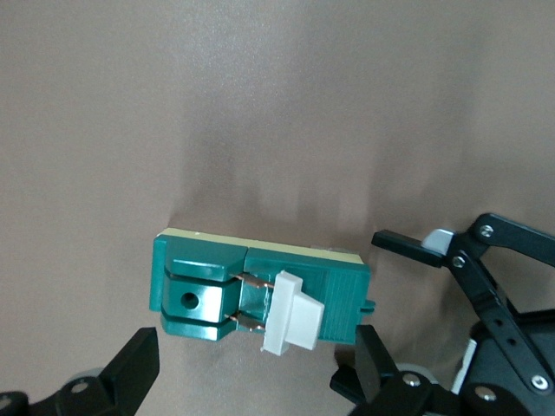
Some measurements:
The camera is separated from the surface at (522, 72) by 18.2 cm.
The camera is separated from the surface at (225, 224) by 20.1 cm.
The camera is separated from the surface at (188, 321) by 16.4 cm.
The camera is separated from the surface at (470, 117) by 18.7 cm.
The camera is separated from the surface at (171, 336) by 21.4 cm.
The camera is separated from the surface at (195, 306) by 16.2 cm.
